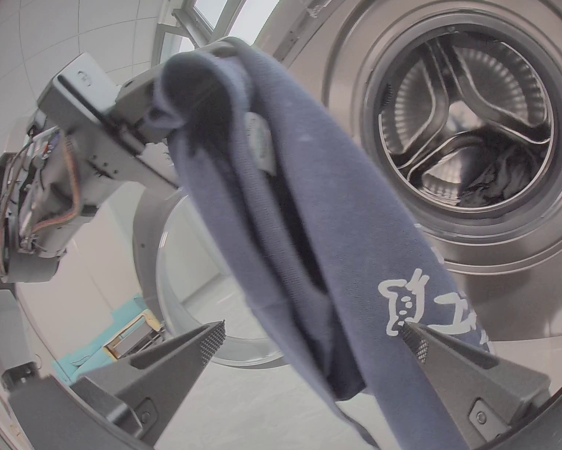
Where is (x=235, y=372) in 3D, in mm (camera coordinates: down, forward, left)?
(693, 765, 235)

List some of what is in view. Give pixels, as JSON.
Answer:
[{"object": "hanging garment", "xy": [322, 224]}]

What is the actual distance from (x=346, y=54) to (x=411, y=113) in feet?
1.043

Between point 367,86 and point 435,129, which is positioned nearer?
point 367,86

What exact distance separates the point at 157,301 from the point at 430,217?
0.505m

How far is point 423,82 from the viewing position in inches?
12.95

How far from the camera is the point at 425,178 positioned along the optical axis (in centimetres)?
46.2

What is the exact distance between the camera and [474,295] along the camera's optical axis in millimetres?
228

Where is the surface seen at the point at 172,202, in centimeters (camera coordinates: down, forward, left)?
(-3.7, 29.9, 18.1)

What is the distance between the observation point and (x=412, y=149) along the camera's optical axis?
0.447 m

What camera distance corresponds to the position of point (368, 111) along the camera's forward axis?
0.794ft

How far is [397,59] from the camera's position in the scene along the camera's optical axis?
17.5cm

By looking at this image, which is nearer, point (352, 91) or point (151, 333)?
point (352, 91)

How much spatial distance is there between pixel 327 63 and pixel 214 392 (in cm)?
119.1

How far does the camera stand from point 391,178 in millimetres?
281

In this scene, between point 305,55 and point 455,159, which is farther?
point 455,159

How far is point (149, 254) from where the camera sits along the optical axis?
30.8 cm

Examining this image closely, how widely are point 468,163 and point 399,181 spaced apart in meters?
0.288
